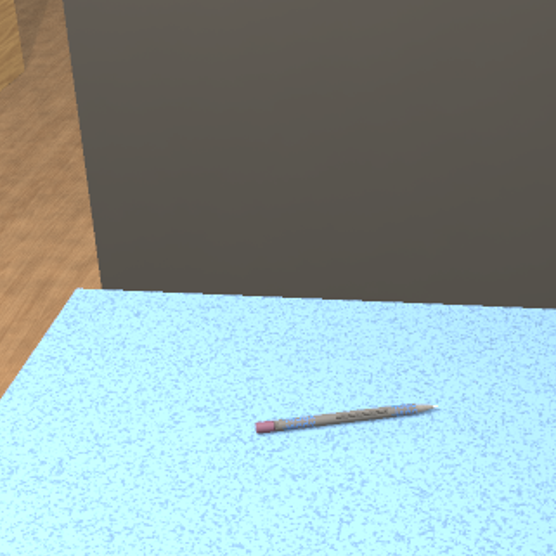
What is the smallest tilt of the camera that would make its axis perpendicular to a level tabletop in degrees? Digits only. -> 62
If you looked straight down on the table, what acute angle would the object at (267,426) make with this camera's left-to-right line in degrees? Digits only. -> 7
